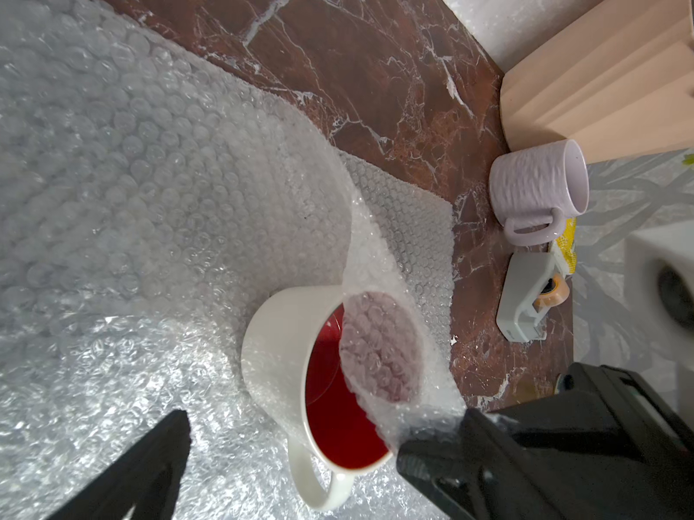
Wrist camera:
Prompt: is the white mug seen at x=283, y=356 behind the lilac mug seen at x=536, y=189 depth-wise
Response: no

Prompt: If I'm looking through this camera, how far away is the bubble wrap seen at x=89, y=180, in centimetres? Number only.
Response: 14.1

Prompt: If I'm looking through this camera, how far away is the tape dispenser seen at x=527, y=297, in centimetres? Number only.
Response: 40.3

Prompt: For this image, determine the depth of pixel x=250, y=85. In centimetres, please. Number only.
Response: 20.5

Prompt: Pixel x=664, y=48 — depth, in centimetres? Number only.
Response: 31.4

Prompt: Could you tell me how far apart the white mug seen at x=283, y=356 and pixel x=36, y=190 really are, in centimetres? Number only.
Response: 14.1

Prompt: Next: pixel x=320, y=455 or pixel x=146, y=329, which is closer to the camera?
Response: pixel x=320, y=455

